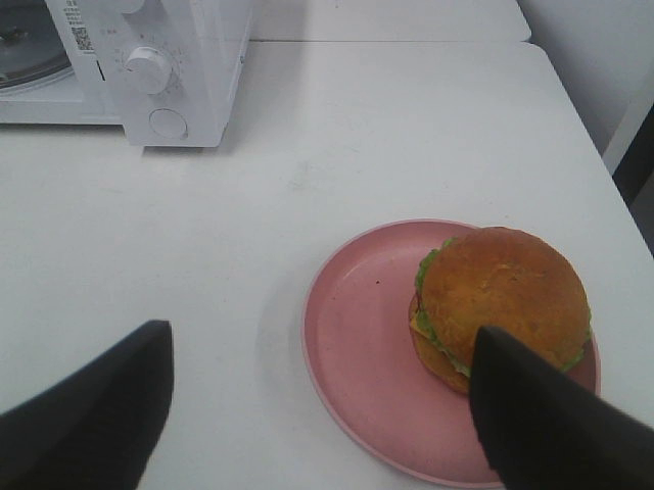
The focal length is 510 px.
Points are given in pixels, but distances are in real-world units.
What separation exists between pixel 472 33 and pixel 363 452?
0.579 meters

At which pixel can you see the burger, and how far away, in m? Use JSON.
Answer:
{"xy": [503, 302], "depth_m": 0.296}

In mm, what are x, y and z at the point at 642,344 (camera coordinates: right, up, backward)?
(234, -88, -384)

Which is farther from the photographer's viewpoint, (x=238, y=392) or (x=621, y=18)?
(x=621, y=18)

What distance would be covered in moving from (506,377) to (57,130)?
58.4 centimetres

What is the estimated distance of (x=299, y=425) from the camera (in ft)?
1.136

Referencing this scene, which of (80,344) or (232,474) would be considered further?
(80,344)

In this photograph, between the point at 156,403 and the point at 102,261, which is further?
the point at 102,261

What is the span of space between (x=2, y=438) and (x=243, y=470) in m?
0.291

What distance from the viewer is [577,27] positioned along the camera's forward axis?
2.141ft

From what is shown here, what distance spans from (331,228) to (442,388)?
6.83 inches

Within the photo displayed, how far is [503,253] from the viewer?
0.312 metres

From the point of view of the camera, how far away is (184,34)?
0.432 meters

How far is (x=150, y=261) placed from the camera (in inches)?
17.42

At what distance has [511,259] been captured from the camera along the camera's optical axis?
308 millimetres

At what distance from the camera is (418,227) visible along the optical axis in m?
0.432

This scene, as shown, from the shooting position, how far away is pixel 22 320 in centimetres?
40.5

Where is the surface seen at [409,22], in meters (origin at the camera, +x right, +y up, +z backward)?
(0.115, 0.287, -0.722)
